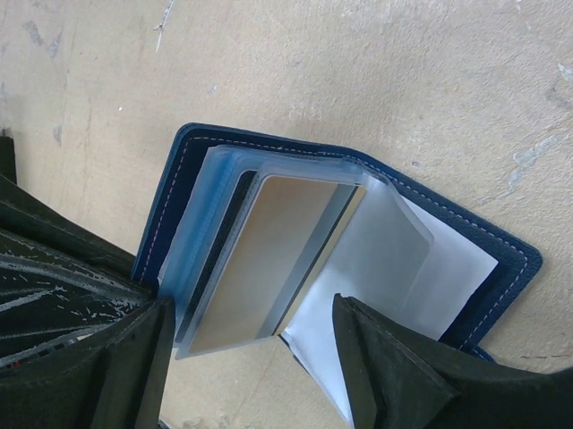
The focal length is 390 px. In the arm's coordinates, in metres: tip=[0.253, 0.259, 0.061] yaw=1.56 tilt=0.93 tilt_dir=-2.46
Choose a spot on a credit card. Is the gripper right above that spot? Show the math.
Credit card: pixel (277, 259)
Where the gripper would land: (277, 280)
Gap right in the picture ≈ 0.002 m
Gap up in the picture ≈ 0.009 m
Picture right, in the arm's axes = (cos(yaw), sin(yaw)) = (cos(1.56), sin(1.56)) = (0.011, 1.000)
Picture up, in the arm's axes = (-sin(yaw), cos(yaw)) = (-1.000, 0.011)
Move = gap right × picture right + gap up × picture up = 0.002 × (0.011, 1.000) + 0.009 × (-1.000, 0.011) = (-0.009, 0.002) m
New position = tip + move = (0.253, 0.259) + (-0.009, 0.002) = (0.244, 0.261) m
Length of the move = √((-0.009)² + 0.002²) = 0.009 m
Lined up (within 0.02 m)? 0.009 < 0.02, so yes
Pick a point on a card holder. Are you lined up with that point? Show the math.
Card holder: pixel (182, 179)
Where the gripper would land: (277, 280)
Gap right in the picture ≈ -0.003 m
Gap up in the picture ≈ 0.042 m
Picture right, in the arm's axes = (cos(yaw), sin(yaw)) = (cos(1.56), sin(1.56)) = (0.011, 1.000)
Picture up, in the arm's axes = (-sin(yaw), cos(yaw)) = (-1.000, 0.011)
Move = gap right × picture right + gap up × picture up = -0.003 × (0.011, 1.000) + 0.042 × (-1.000, 0.011) = (-0.042, -0.003) m
New position = tip + move = (0.253, 0.259) + (-0.042, -0.003) = (0.211, 0.256) m
Length of the move = √((-0.042)² + (-0.003)²) = 0.042 m
Lined up (within 0.02 m)? 0.042 ≥ 0.02, so no
